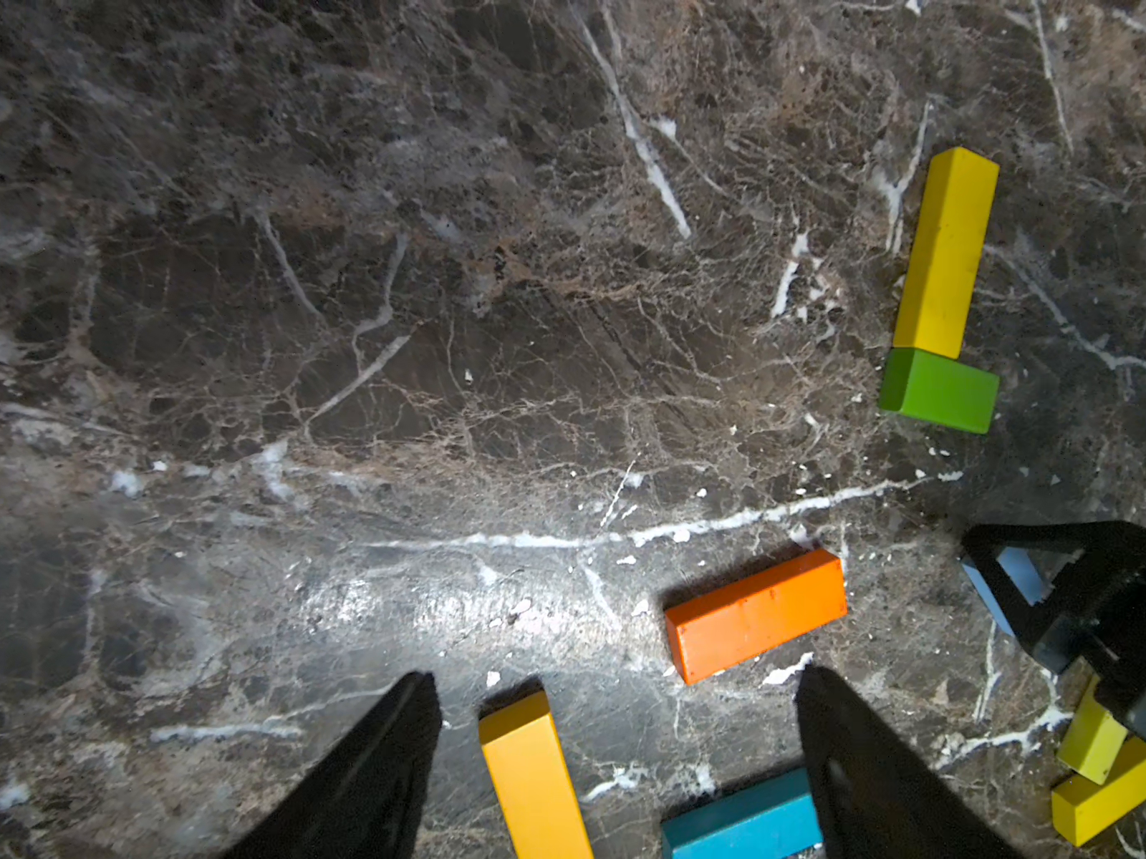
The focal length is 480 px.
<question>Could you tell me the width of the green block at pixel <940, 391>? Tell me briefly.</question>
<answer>It's about 1.2 inches across.</answer>
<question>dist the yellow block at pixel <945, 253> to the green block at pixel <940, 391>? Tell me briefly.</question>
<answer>My estimate is 2.4 inches.</answer>
